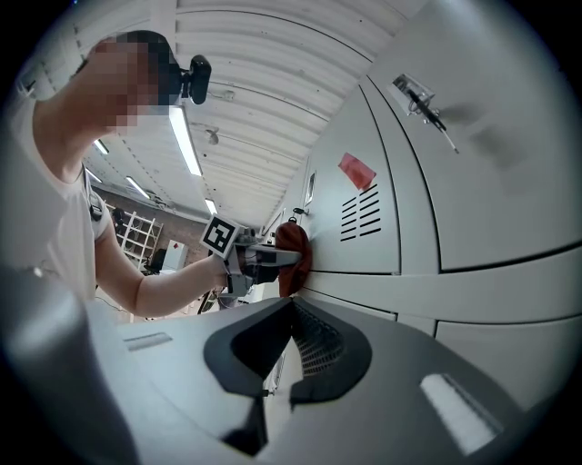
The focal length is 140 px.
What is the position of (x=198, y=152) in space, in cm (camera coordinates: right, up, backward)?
(-158.3, 133.3, -188.1)

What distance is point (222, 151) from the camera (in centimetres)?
184.8

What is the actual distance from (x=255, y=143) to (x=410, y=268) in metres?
2.06

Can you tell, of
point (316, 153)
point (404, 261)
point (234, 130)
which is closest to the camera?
point (404, 261)

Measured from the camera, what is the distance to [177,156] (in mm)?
2001

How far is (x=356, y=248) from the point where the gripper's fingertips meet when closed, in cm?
10.2

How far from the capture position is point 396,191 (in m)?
0.12

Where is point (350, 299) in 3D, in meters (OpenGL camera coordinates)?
(0.066, -0.078, -0.140)

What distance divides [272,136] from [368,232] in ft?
6.05

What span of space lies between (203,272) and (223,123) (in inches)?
76.94

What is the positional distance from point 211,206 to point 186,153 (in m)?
2.00

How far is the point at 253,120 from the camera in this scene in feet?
4.32

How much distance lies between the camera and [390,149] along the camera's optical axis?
0.432 feet

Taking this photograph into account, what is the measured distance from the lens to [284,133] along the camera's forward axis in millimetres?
1445

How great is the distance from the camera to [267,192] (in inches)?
111.49

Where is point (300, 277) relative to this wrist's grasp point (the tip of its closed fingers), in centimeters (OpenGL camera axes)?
(2.3, -3.5, -14.5)

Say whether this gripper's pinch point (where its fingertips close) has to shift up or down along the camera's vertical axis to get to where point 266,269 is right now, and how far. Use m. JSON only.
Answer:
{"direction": "down", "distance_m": 0.030}

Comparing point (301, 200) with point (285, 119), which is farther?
point (285, 119)

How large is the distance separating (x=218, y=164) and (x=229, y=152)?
47.9cm

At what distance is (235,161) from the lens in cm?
203.8

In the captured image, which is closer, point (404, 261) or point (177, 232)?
point (404, 261)

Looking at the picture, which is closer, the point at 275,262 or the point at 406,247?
the point at 406,247

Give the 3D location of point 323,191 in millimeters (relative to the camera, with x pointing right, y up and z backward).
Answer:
(67, 85, -286)

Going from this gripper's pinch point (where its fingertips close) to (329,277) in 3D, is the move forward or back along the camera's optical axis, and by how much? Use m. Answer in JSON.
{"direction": "forward", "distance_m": 0.082}

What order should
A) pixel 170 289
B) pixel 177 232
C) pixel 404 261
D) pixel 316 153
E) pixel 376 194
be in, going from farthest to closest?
pixel 177 232 > pixel 316 153 > pixel 170 289 > pixel 376 194 > pixel 404 261

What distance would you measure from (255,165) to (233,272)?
2247 millimetres

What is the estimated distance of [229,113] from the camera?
1239mm
